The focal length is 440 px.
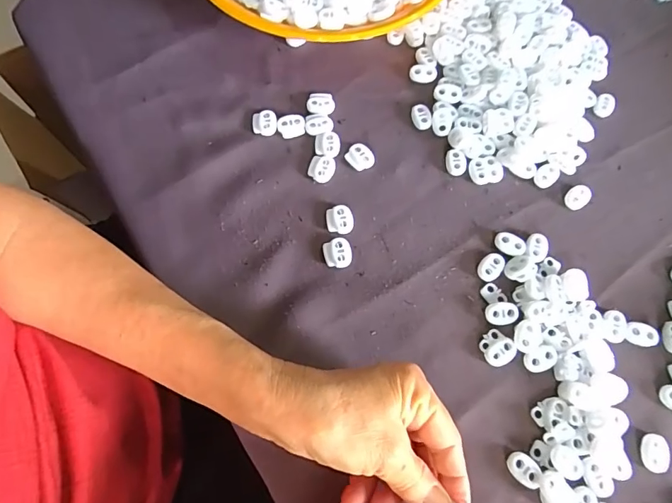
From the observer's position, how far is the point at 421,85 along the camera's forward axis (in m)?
0.374

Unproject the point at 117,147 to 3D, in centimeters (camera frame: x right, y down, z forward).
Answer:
(-17.0, -8.1, 34.2)

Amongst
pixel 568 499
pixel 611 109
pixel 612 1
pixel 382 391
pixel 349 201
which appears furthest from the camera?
pixel 612 1

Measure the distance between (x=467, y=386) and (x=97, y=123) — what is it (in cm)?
33.8

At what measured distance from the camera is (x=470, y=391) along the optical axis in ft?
0.943

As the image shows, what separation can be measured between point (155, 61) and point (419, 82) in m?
0.225

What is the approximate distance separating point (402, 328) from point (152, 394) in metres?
0.186

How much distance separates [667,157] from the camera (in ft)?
1.184

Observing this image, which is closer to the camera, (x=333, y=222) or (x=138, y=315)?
(x=138, y=315)

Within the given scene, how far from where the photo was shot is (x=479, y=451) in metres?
0.276

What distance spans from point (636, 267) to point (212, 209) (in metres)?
0.315

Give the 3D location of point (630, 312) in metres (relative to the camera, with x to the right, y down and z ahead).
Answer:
(0.207, 0.043, 0.309)

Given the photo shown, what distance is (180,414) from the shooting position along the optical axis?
1.078 feet

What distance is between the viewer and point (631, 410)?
28.5cm

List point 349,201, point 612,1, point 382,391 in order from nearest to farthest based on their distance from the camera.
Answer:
point 382,391, point 349,201, point 612,1

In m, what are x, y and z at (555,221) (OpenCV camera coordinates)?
(0.167, -0.023, 0.334)

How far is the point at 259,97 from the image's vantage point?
1.189ft

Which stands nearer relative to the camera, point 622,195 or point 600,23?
point 622,195

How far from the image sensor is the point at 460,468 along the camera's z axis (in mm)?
232

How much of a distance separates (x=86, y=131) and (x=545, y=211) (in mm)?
362

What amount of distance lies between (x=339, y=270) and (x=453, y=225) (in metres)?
0.094

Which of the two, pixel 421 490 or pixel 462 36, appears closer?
pixel 421 490

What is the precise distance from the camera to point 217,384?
219mm
